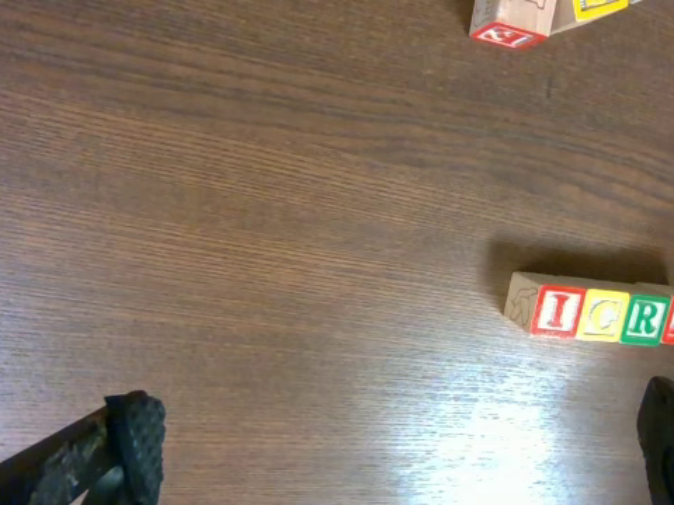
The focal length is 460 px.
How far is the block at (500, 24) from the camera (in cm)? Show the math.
Actual size ≈ 3.9 cm
Edge pixels: (471, 24), (551, 24)
Size in the image = 551 - 471 = 80 px
Distance = focal length * actual size / size in the image = 460 * 3.9 / 80 = 22.4 cm
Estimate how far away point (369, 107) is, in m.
0.23
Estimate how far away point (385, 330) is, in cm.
26.0
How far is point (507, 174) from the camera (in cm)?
25.8
